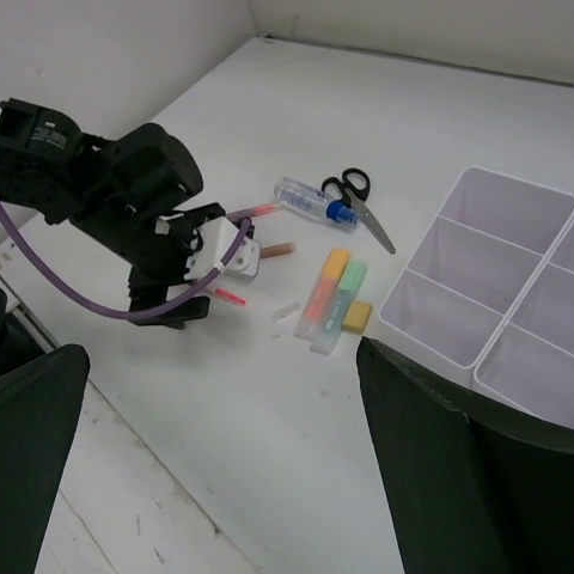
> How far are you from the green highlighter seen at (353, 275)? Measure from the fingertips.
406 millimeters.
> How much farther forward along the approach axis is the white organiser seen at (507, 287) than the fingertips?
185 millimeters.
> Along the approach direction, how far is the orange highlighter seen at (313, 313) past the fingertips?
234 millimeters.
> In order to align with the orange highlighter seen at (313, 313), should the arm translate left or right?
Right.
